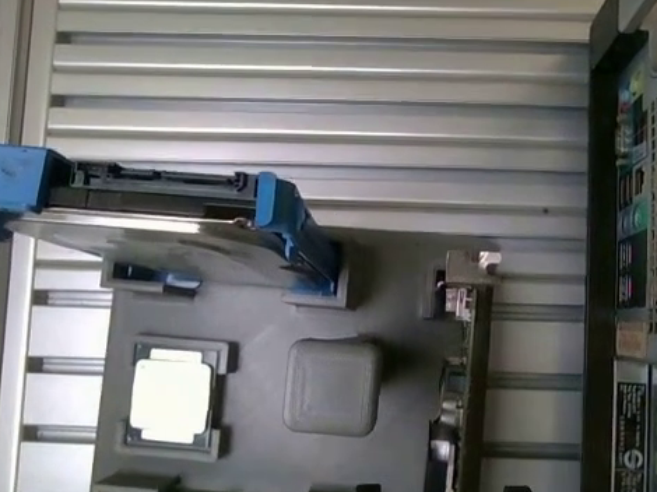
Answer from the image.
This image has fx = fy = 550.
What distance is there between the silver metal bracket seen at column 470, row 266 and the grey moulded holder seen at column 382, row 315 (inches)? Close to 4.9 in.
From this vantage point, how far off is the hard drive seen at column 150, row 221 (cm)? Looks like 16.7 cm.
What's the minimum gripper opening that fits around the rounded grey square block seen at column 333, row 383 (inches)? The rounded grey square block seen at column 333, row 383: about 1.2 in.
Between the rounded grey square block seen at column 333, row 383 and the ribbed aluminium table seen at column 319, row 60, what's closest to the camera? The rounded grey square block is nearer.
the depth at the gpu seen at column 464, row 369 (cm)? It's about 23.8 cm away.
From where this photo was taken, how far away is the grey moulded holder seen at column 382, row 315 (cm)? Depth: 30.9 cm.
